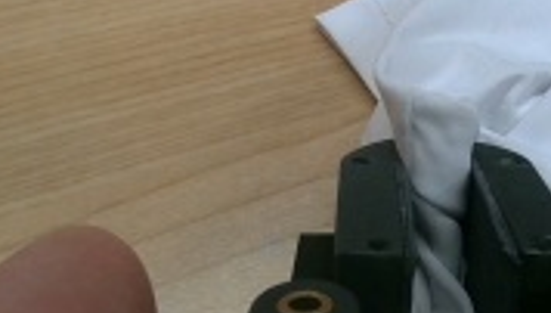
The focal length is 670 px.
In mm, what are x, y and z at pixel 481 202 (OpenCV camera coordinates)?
(28, 6, 87)

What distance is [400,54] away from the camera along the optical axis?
0.130 m

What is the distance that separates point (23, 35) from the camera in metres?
0.144

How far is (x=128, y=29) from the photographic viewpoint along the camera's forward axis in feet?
0.474

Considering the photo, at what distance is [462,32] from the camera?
13.7cm

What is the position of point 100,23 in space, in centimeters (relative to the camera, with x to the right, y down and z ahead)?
(-3.6, -2.8, 14.6)

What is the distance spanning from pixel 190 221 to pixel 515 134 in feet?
0.198

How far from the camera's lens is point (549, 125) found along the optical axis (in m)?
0.119

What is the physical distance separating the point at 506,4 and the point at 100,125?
90mm

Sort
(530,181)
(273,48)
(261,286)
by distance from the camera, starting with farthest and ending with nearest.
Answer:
1. (273,48)
2. (261,286)
3. (530,181)

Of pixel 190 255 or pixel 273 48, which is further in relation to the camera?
pixel 273 48

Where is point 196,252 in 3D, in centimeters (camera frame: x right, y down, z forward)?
(-1.3, 1.6, 11.7)

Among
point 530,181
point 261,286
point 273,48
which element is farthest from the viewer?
point 273,48

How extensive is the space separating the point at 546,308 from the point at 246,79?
8.2cm

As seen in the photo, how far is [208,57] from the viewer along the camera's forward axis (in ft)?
0.461

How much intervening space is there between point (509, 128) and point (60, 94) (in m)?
0.086

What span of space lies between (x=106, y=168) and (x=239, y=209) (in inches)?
1.00

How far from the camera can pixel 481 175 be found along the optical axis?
91 millimetres

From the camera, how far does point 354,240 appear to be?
7.7 centimetres

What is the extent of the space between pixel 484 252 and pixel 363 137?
0.047 m

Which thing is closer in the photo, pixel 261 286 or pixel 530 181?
pixel 530 181

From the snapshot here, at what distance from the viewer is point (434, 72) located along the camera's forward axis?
12.6 cm
